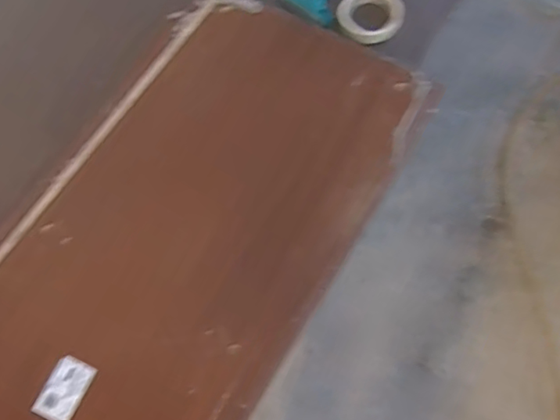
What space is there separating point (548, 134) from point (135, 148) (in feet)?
3.92

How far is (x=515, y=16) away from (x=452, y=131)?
408 mm

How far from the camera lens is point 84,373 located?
61.2 centimetres

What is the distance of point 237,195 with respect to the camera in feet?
2.24

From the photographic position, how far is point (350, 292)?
1337mm

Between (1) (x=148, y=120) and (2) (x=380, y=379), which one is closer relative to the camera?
(1) (x=148, y=120)

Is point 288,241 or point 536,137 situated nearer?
point 288,241

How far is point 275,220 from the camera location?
65.9 cm

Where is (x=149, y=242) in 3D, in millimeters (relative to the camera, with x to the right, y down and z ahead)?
(-155, 39, 673)

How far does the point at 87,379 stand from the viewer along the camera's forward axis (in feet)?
2.00

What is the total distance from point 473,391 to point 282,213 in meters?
0.82

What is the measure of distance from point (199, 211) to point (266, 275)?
0.12 metres

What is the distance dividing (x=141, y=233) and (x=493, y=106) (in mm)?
1160

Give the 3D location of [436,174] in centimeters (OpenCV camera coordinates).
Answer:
(40.9, -9.4, 147.2)

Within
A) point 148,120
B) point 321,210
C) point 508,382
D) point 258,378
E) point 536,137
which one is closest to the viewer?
point 258,378

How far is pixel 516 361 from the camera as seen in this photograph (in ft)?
4.09

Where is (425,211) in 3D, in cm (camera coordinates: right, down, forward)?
(36.7, 0.4, 142.3)

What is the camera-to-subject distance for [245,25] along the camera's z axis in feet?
2.56

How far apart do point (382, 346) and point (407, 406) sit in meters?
0.14

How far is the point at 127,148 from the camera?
72.1 cm

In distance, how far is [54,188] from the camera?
70.1 cm

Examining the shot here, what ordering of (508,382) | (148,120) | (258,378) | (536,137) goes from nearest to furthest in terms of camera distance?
(258,378), (148,120), (508,382), (536,137)

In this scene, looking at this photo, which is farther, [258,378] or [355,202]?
[355,202]
